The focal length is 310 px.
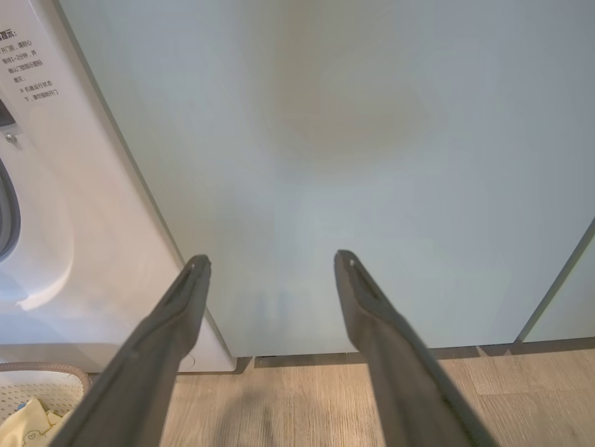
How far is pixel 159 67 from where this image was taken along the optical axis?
19.8 cm

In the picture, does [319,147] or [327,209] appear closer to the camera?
[319,147]

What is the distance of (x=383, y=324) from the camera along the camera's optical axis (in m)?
0.078

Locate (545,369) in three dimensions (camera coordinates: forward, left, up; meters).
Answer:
(0.504, -0.405, -0.238)

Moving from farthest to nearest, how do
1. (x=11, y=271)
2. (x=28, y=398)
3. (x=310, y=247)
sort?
(x=28, y=398), (x=11, y=271), (x=310, y=247)

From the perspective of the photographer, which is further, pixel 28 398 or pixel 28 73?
pixel 28 398

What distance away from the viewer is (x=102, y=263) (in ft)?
1.065

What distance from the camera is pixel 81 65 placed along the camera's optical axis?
19.5 cm

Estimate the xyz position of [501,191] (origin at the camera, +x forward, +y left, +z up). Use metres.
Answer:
(0.280, -0.182, 0.028)

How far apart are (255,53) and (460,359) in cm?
56.6

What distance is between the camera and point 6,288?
383 millimetres

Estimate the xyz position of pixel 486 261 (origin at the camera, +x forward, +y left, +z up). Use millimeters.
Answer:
(340, -206, -41)

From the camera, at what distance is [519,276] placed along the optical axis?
361mm

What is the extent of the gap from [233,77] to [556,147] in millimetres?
263

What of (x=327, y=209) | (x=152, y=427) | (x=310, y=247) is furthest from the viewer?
(x=310, y=247)

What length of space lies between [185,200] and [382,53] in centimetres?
19.7

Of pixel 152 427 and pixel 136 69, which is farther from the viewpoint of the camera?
pixel 136 69

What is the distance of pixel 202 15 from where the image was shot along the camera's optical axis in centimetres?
18.0

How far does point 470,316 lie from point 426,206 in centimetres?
21.8

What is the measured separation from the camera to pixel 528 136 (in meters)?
0.247

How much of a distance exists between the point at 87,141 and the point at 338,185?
21.2cm

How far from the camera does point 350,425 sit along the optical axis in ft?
1.522

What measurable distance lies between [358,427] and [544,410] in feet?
0.924
